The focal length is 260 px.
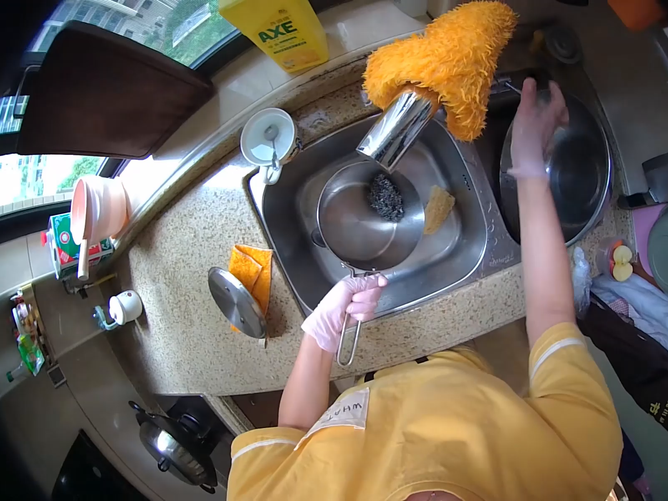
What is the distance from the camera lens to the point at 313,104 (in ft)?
1.43

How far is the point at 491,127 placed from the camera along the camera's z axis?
487mm

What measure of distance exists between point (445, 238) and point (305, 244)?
360 millimetres

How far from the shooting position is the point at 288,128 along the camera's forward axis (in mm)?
420

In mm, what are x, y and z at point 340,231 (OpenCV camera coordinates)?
(12, -36, 505)

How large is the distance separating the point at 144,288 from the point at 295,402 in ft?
2.11

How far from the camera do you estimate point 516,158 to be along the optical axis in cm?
25.7

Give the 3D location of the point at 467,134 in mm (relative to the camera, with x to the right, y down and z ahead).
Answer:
(90, -81, 145)

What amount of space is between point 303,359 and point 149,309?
0.64 meters

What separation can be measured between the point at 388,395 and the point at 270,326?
0.33 meters

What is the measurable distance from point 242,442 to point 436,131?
0.73m

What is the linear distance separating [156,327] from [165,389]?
1.105 ft

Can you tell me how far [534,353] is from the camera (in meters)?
0.22

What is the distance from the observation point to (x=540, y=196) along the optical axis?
0.773ft

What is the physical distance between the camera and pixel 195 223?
549mm

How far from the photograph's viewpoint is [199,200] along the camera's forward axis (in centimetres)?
53.2

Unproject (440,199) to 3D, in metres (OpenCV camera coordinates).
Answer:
(0.247, -0.122, 0.555)

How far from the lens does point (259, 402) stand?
2.750 feet
